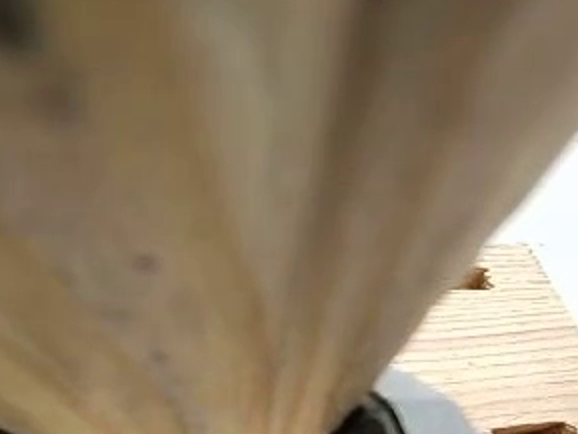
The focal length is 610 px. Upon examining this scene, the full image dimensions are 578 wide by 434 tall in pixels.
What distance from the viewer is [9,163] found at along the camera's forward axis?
40 mm

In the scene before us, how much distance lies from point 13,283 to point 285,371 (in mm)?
29

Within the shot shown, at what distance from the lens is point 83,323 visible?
5.1 cm

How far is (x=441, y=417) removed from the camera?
0.071 meters

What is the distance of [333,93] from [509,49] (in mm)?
11

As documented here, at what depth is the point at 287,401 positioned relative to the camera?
6.6cm

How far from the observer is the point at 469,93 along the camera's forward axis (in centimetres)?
4.5

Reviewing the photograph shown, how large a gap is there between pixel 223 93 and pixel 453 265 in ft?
0.093

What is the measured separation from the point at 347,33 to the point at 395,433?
0.046 meters

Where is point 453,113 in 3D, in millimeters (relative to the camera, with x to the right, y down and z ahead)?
(11, -7, 46)

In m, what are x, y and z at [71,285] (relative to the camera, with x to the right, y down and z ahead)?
(-0.018, 0.005, 0.048)

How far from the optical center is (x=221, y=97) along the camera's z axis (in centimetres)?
4.1

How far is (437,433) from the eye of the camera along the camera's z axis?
0.224 feet

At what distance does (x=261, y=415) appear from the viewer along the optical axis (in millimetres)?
68

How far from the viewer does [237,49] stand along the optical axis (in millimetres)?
39

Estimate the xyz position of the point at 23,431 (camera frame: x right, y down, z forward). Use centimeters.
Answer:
(-3.0, 2.4, 6.3)

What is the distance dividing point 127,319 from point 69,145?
0.018 meters
